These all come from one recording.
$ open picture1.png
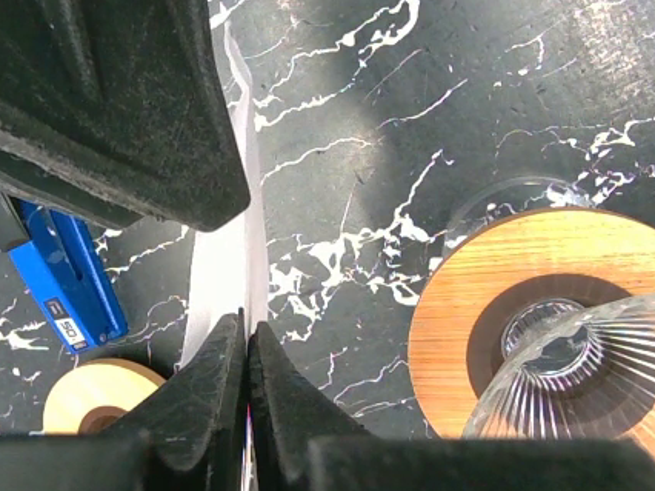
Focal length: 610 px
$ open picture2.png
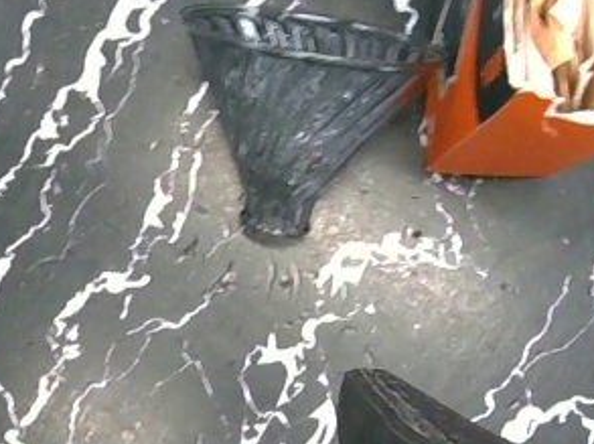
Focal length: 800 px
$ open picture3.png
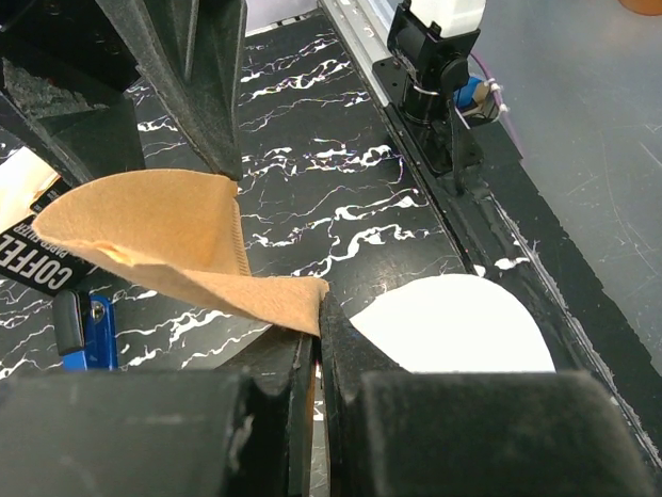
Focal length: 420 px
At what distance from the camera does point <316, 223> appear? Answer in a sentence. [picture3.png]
That's 49.4cm.
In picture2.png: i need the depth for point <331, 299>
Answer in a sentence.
I'd say 37.3cm.
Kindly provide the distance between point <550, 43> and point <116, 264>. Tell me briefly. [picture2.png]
Somewhere around 20.7cm.
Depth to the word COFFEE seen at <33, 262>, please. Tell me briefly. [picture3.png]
Maybe 40.3cm.
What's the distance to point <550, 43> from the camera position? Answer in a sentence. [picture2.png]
It's about 26.1cm away.
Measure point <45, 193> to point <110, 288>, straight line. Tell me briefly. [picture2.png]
Just about 5.6cm.
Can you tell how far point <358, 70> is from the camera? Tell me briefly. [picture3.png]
59.1cm, roughly.
